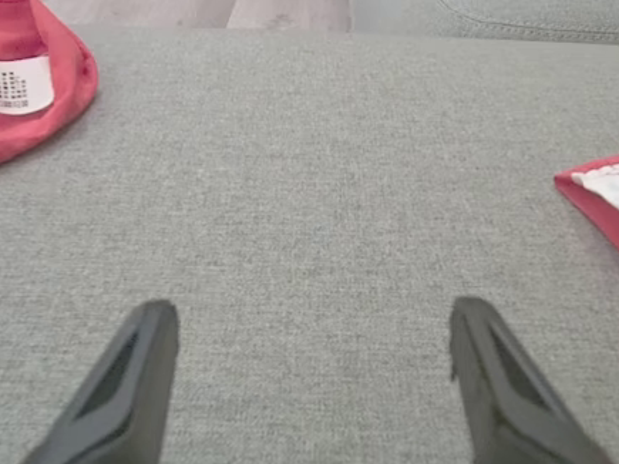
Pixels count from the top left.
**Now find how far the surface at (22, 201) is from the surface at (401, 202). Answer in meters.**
About 0.133 meters apart.

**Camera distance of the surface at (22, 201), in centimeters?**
24.3 centimeters, roughly.

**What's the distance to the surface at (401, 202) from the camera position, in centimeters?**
24.8 centimeters.

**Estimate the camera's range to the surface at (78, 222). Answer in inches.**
The surface at (78, 222) sits about 9.2 inches away.

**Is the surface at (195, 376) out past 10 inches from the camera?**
no

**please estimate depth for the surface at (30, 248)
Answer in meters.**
The camera is 0.222 meters from the surface at (30, 248).

